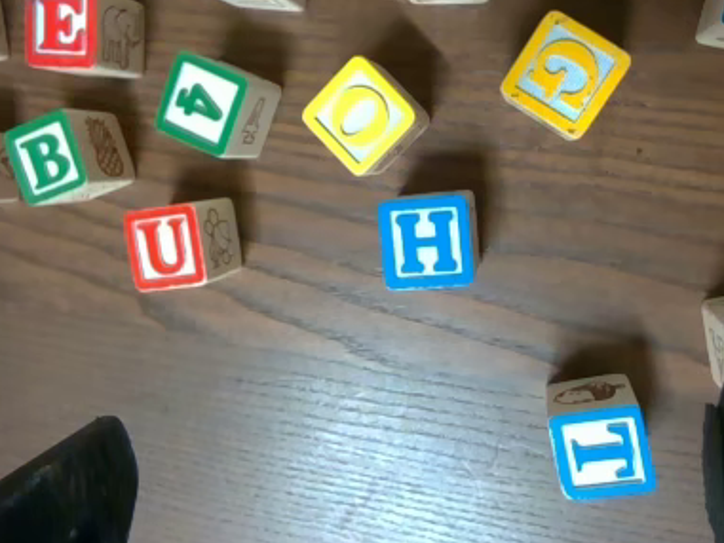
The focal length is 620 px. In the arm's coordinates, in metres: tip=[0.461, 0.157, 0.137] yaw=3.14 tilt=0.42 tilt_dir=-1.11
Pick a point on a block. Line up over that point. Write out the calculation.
Block: at (571, 67)
Spot straight below the gripper: (479, 298)
Offset right in the image ≈ 0.030 m
Offset up in the image ≈ 0.079 m
Image right, in the arm's axes = (cos(yaw), sin(yaw)) = (cos(3.14), sin(3.14)) = (-1.000, 0.002)
Image up, in the arm's axes = (-sin(yaw), cos(yaw)) = (-0.002, -1.000)
Move = offset right · image right + offset up · image up = 0.030 · (-1.000, 0.002) + 0.079 · (-0.002, -1.000) = (-0.030, -0.079) m
New position = tip + move = (0.461, 0.157) + (-0.030, -0.079) = (0.431, 0.078) m
Length of the move = √((-0.030)² + (-0.079)²) = 0.085 m
Already lined up (within 0.02 m)? 0.085 ≥ 0.02, so no
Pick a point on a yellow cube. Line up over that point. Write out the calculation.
Yellow cube: at (363, 116)
Spot straight below the gripper: (479, 298)
Offset right in the image ≈ -0.036 m
Offset up in the image ≈ 0.065 m
Image right, in the arm's axes = (cos(yaw), sin(yaw)) = (cos(3.14), sin(3.14)) = (-1.000, 0.002)
Image up, in the arm's axes = (-sin(yaw), cos(yaw)) = (-0.002, -1.000)
Move = offset right · image right + offset up · image up = -0.036 · (-1.000, 0.002) + 0.065 · (-0.002, -1.000) = (0.036, -0.065) m
New position = tip + move = (0.461, 0.157) + (0.036, -0.065) = (0.497, 0.092) m
Length of the move = √(0.036² + (-0.065)²) = 0.074 m
Already lined up (within 0.02 m)? 0.074 ≥ 0.02, so no
